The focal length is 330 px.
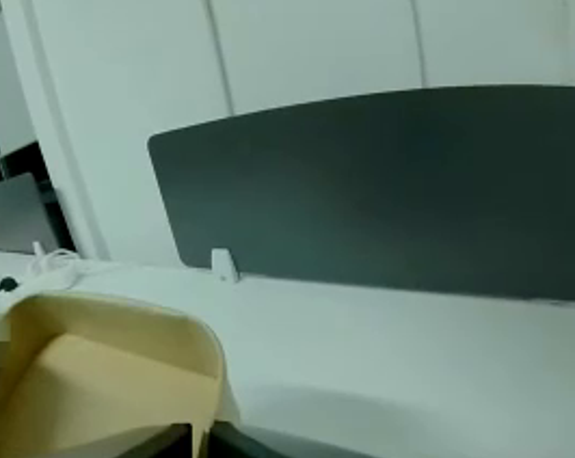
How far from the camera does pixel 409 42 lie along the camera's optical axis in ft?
1.428

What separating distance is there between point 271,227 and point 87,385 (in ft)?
1.148

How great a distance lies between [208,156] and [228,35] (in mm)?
223

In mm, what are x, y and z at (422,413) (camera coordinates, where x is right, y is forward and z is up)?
(131, 274, -163)

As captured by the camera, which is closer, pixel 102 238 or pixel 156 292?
pixel 156 292

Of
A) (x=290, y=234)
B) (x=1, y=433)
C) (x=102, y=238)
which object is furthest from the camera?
(x=102, y=238)

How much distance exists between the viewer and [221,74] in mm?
528

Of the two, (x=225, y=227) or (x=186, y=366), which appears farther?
(x=225, y=227)

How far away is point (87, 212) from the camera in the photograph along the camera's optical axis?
753mm

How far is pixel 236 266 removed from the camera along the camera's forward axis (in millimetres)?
523

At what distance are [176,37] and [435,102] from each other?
44.1cm

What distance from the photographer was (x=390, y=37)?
17.35 inches

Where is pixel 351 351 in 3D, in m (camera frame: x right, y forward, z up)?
(0.076, 0.360, -0.135)

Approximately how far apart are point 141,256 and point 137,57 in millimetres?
467

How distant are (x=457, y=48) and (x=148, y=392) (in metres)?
0.528

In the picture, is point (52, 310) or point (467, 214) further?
point (467, 214)

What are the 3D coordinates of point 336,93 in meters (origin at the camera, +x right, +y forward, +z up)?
(0.078, 0.494, 0.203)

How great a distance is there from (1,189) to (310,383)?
99.4cm

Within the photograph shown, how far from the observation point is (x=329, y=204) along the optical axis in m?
0.429

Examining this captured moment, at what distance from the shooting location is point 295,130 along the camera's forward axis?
1.320 feet

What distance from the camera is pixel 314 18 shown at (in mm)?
457

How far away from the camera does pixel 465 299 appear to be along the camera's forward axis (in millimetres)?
422

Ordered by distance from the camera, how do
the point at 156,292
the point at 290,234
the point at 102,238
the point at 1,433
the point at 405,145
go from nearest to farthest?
the point at 1,433, the point at 405,145, the point at 290,234, the point at 156,292, the point at 102,238
